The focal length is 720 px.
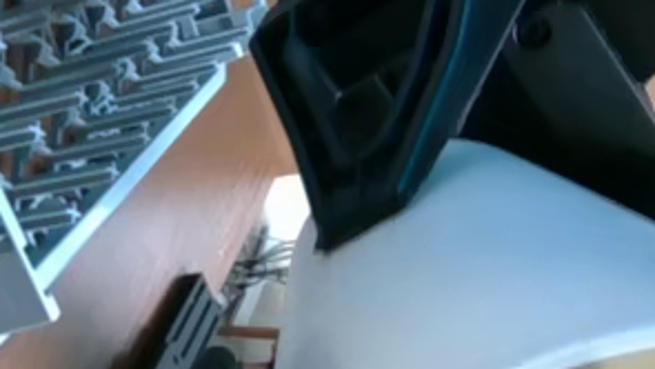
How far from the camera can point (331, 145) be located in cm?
11.1

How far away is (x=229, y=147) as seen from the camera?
34.36 inches

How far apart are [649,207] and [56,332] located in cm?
45.0

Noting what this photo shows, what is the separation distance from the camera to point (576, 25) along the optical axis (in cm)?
16.3

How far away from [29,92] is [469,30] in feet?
1.49

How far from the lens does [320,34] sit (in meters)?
0.15

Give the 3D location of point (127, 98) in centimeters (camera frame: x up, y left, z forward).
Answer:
(7.8, 18.1, 63.9)

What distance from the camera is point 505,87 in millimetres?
176

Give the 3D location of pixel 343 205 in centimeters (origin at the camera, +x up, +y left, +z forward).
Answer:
(-0.3, -0.2, 10.3)

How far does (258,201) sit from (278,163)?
0.11 meters

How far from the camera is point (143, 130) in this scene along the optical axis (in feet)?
2.06

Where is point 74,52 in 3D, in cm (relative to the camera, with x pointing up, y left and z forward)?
(10.7, 20.6, 56.6)

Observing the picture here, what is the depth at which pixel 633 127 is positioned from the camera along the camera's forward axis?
0.567ft

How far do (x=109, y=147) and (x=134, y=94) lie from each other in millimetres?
87

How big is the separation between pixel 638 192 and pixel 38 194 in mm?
415

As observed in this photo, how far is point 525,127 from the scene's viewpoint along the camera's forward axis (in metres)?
0.18

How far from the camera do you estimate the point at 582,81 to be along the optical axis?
169 mm

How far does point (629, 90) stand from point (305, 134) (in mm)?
90
